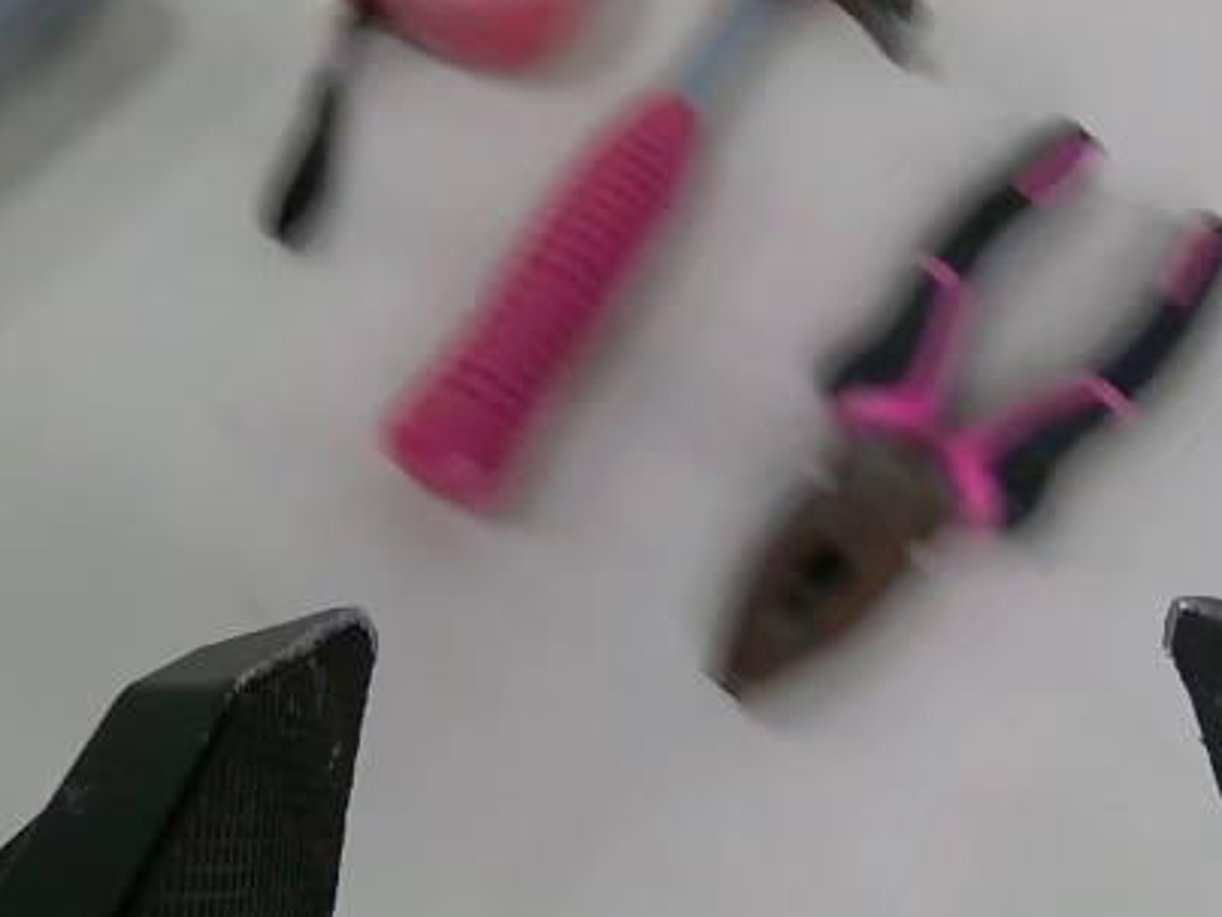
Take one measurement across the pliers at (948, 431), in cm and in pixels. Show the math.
Real size: about 4.5 cm
Edge pixels: (853, 351), (1036, 505)
Size in the image = sqrt((1036 - 853)^2 + (505 - 351)^2) = 239 px
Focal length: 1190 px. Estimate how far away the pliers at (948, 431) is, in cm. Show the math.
Distance = focal length * real size / size in the image = 1190 * 4.5 / 239 = 22.4 cm
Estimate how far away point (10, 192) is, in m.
0.229
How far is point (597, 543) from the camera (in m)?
0.216
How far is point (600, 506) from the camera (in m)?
0.219
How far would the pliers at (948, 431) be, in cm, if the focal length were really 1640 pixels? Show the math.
Distance = focal length * real size / size in the image = 1640 * 4.5 / 239 = 30.9 cm
